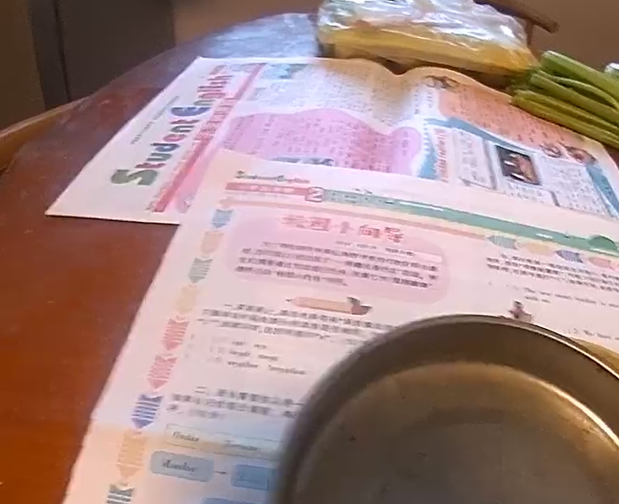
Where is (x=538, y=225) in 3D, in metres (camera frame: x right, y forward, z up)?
(0.134, 0.298, 0.020)

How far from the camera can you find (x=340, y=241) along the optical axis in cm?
27.1

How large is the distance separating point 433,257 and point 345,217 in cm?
5.2

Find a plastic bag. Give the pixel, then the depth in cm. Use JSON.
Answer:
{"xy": [420, 26], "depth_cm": 45.9}

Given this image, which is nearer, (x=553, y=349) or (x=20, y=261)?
(x=553, y=349)

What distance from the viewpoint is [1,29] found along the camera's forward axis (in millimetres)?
632

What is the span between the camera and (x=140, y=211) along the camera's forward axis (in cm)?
29.1

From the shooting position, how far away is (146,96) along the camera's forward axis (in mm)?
426

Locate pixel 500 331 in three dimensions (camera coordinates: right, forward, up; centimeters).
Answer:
(5.7, 15.1, -2.3)

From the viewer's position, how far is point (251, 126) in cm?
37.2

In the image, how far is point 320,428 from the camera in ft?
0.43

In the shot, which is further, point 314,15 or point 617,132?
point 314,15

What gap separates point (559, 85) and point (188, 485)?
1.444 feet

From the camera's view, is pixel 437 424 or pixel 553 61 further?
pixel 553 61

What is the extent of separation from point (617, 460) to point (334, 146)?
26.2cm

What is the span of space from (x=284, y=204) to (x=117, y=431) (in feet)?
0.51

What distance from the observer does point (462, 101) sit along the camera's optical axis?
1.393 ft

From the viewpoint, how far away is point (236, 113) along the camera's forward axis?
391mm
